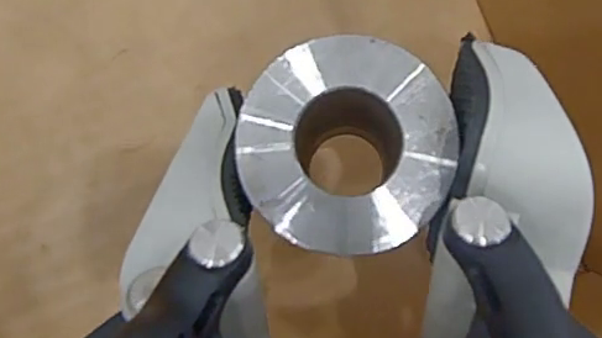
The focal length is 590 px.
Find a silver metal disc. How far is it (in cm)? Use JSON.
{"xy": [365, 86], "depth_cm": 11.1}
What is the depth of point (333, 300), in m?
0.176
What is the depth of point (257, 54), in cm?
17.9
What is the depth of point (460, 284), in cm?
8.6
